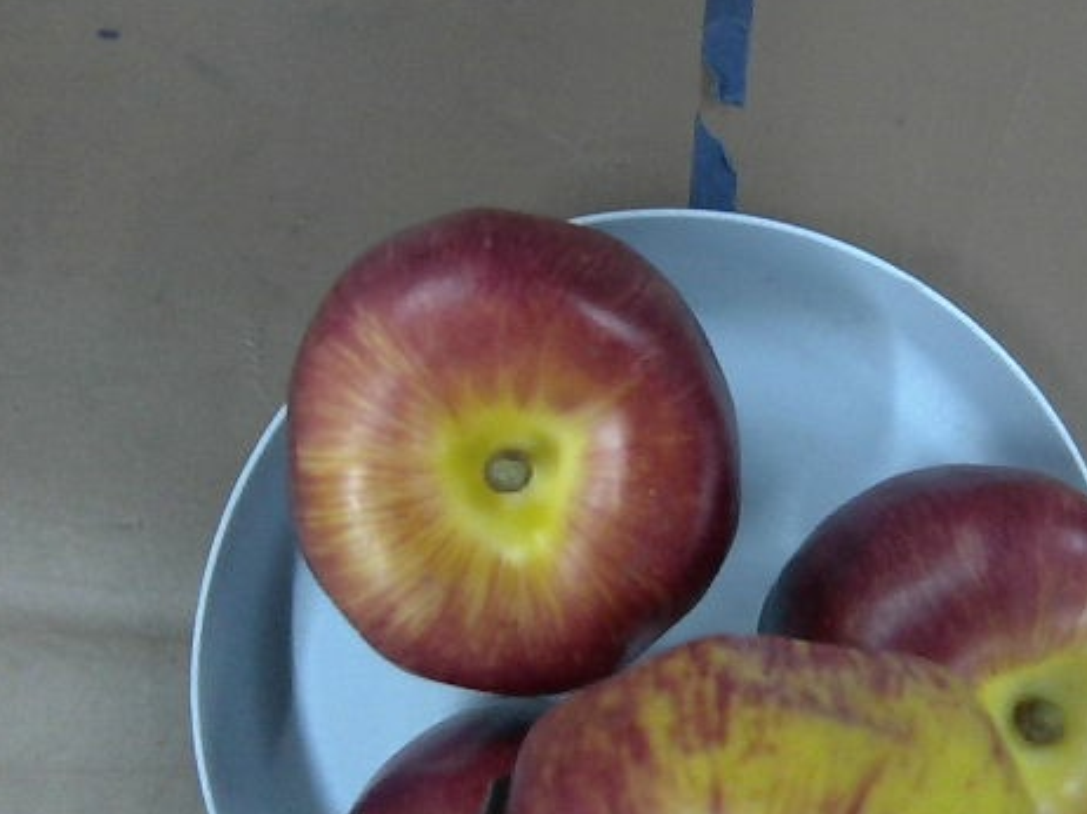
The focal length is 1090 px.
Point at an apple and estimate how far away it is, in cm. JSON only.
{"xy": [516, 438], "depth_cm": 15.6}
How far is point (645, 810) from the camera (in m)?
0.109
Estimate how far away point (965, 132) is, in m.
0.230
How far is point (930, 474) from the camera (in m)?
0.190
